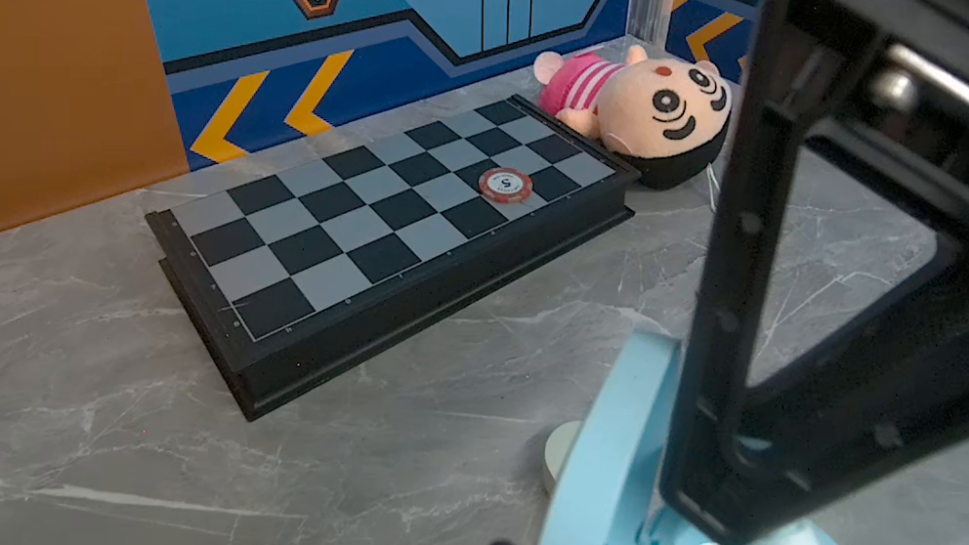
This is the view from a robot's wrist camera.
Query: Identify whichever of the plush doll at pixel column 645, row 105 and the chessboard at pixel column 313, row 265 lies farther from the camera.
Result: The plush doll, by depth.
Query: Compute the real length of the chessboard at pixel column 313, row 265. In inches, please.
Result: 12.3 in.
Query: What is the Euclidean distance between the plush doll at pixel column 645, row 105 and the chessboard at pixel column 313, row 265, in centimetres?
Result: My estimate is 28.1 cm.
